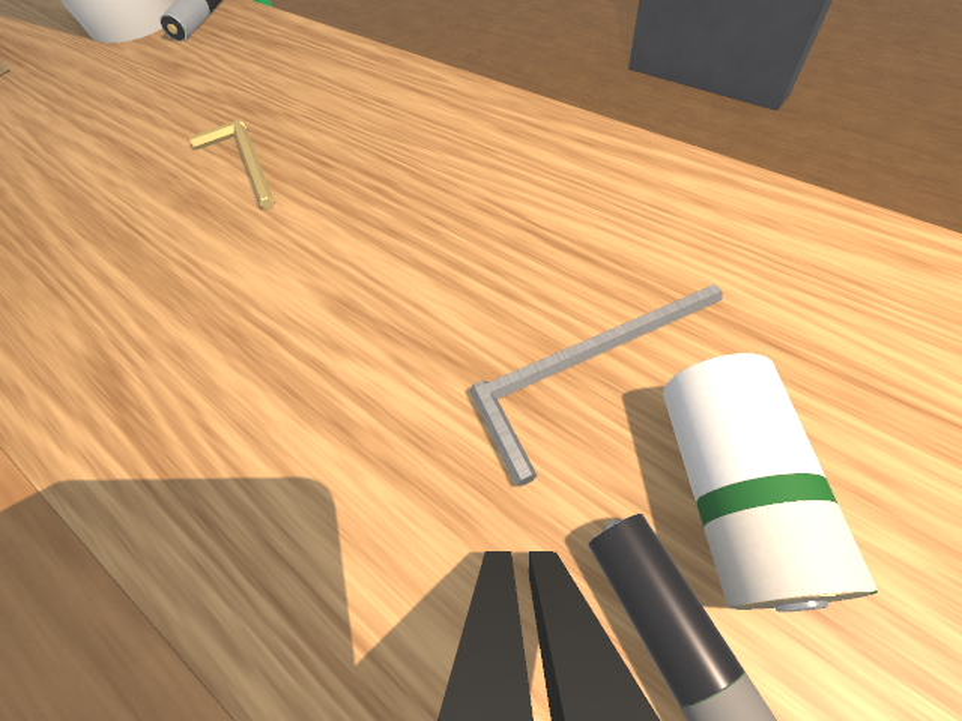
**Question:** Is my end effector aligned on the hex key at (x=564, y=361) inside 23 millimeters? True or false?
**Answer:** false

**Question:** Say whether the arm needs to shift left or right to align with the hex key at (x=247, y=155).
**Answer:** left

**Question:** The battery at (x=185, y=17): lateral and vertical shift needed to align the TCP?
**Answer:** left 177 millimeters, up 214 millimeters

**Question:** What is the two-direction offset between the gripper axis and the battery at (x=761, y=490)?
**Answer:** right 46 millimeters, up 23 millimeters

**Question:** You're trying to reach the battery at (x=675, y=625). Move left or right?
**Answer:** right

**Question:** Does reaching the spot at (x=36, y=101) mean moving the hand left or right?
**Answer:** left

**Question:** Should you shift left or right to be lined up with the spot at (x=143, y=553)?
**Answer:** left

